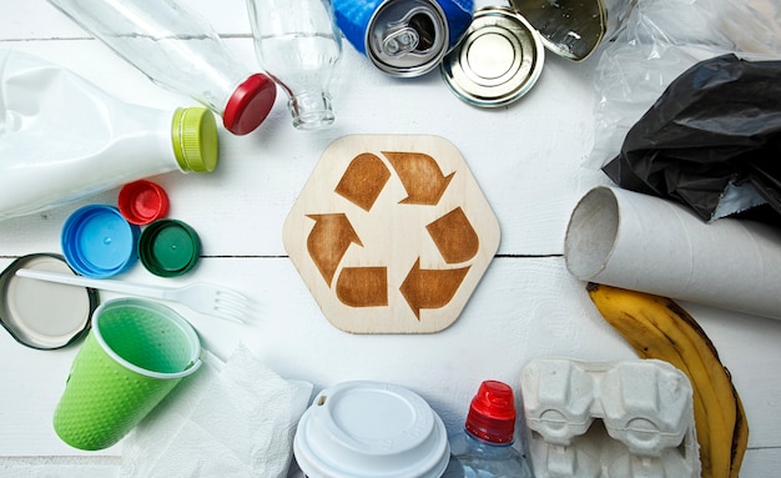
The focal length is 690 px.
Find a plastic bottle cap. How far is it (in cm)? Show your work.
Location: (99, 241)
Opposite edges: (63, 231), (136, 251)
Span in the image = √((136 - 63)² + (251 - 231)²) = 76 px
Physical span ≈ 5.1 cm
Distance = focal length · physical span / span in the image = 690 · 5.1 / 76 = 46.3 cm
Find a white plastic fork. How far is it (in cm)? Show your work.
Location: (184, 293)
Opposite edges: (16, 271), (248, 306)
Span in the image = √((248 - 16)² + (306 - 271)²) = 235 px
Physical span ≈ 15.8 cm
Distance = focal length · physical span / span in the image = 690 · 15.8 / 235 = 46.4 cm
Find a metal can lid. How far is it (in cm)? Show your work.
Location: (494, 59)
Opposite edges: (460, 97), (527, 21)
Span in the image = √((527 - 460)² + (97 - 21)²) = 101 px
Physical span ≈ 6.8 cm
Distance = focal length · physical span / span in the image = 690 · 6.8 / 101 = 46.5 cm
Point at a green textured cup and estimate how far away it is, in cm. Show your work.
Location: (124, 371)
Opposite edges: (66, 442), (172, 310)
Span in the image = √((172 - 66)² + (442 - 310)²) = 169 px
Physical span ≈ 10.4 cm
Distance = focal length · physical span / span in the image = 690 · 10.4 / 169 = 42.5 cm
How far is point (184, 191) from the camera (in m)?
0.47
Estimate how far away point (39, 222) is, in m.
0.47
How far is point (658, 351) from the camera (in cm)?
45.4
